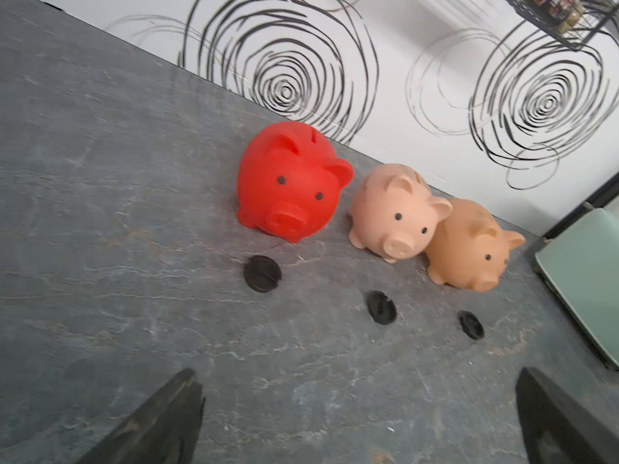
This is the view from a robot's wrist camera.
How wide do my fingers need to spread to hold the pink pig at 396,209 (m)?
0.098
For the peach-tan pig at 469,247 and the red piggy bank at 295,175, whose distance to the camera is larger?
peach-tan pig
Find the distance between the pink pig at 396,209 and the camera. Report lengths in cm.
37.2
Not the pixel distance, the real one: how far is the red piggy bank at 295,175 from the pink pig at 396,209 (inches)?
5.0
